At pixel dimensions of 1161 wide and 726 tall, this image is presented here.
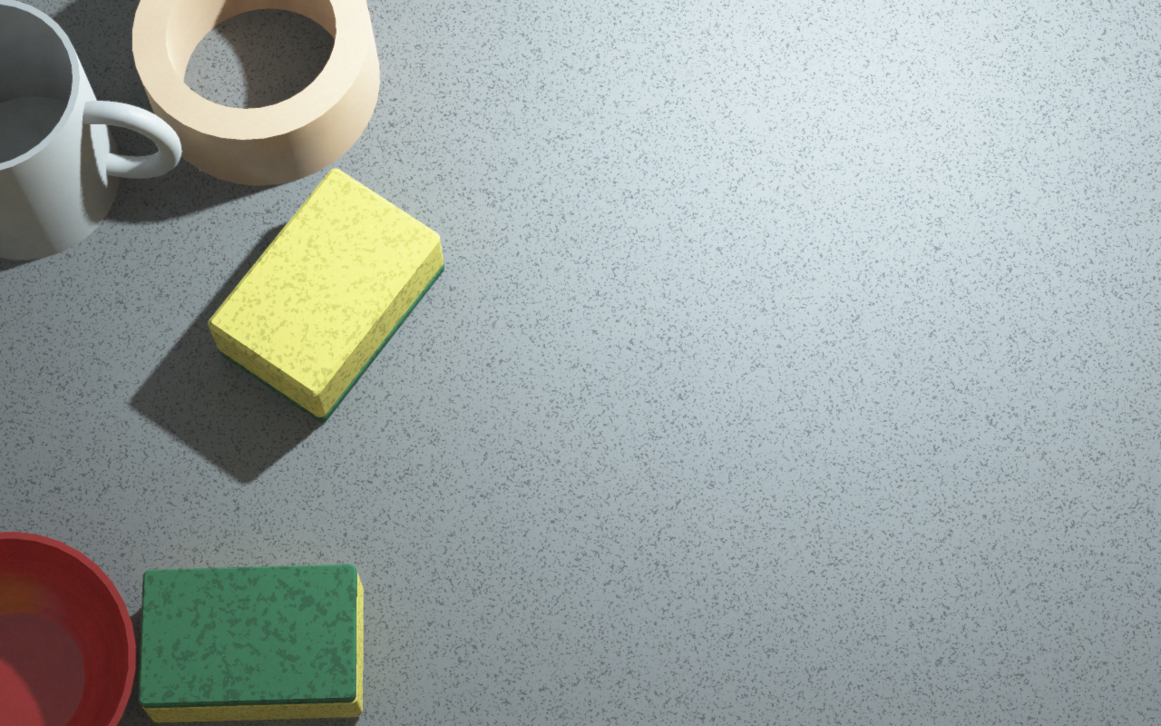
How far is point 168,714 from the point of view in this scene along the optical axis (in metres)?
1.042

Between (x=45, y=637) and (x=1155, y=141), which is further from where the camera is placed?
(x=1155, y=141)

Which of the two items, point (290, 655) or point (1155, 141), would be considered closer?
point (290, 655)

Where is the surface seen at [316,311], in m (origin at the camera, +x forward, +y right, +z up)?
(1.083, -0.114, 0.022)

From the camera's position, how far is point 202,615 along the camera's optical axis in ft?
3.408

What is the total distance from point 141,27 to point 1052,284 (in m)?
0.421

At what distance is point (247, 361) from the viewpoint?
109.2cm

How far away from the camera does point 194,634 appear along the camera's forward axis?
1.036 metres

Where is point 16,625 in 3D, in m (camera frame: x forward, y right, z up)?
(1.069, -0.239, -0.111)

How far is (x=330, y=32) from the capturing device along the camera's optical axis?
1.168 metres

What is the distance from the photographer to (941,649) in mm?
1063

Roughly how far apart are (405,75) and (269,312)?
0.480 ft

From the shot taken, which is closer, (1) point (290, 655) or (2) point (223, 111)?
(1) point (290, 655)

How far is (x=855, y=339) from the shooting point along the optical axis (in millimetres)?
1113

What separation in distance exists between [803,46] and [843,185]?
72 mm

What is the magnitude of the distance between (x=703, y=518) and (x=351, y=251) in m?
0.191

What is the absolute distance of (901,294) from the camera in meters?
1.120
